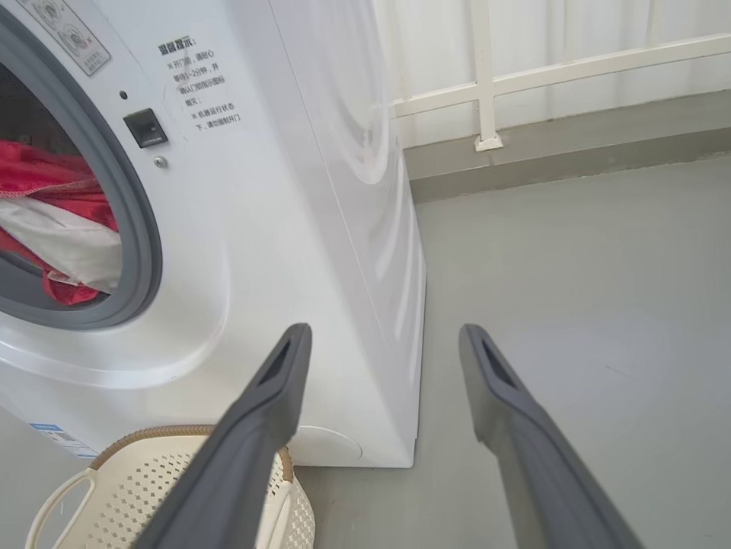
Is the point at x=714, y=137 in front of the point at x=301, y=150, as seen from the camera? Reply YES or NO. NO
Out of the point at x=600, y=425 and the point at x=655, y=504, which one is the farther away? Farther: the point at x=600, y=425
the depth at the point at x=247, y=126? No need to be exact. It's 22cm away.
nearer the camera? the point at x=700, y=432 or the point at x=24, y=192 The point at x=24, y=192 sits closer.
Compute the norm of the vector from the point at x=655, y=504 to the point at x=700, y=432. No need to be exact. The distance is about 11cm.
